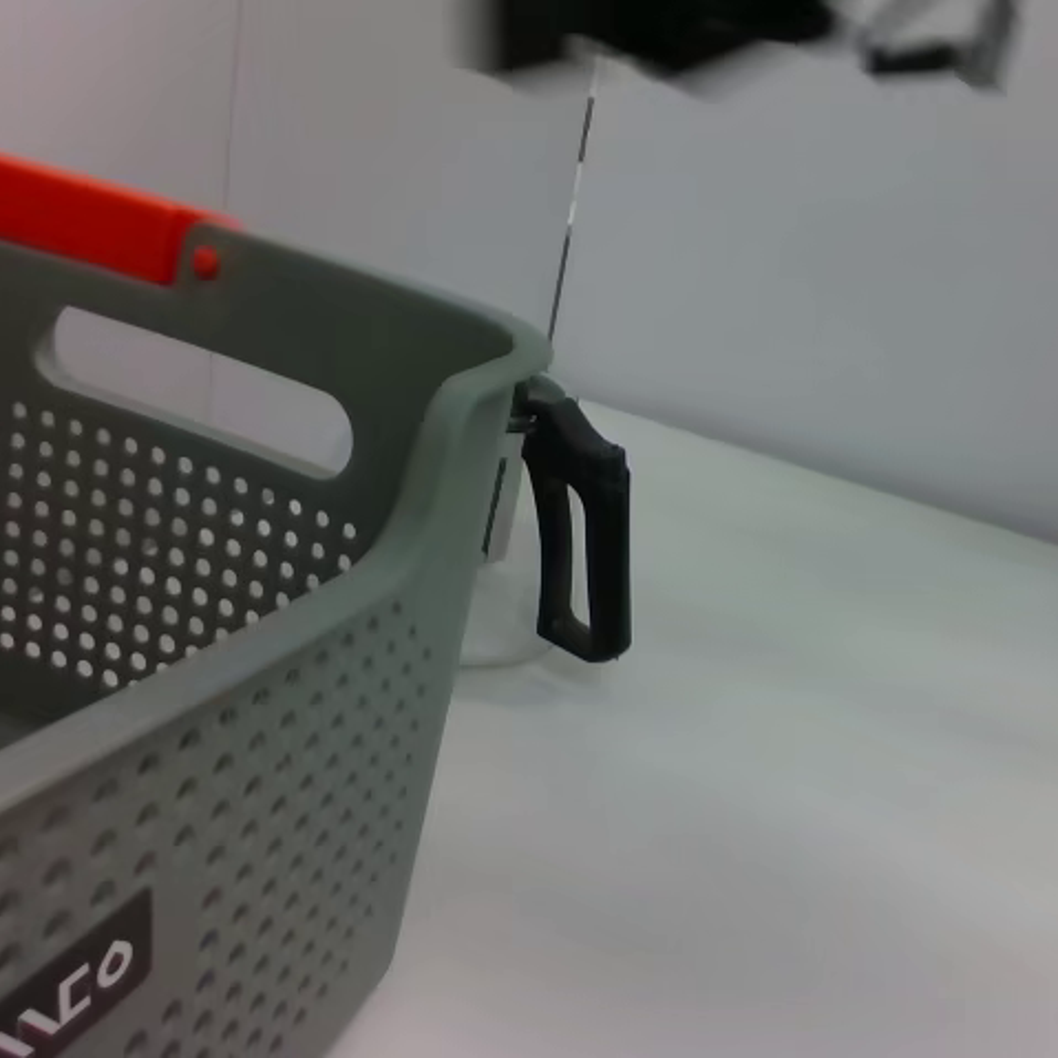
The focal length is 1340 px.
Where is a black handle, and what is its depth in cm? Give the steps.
Pixel: (568, 456)
Edges: (573, 401), (585, 659)
Apparent size = √((585 - 573)² + (659 - 401)²) = 258 px
True size ≈ 10.8 cm
Distance = focal length · true size / apparent size = 1340 · 10.8 / 258 = 56.1 cm
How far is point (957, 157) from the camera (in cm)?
85.2
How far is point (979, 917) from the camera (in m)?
0.484
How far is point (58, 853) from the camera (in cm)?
21.2
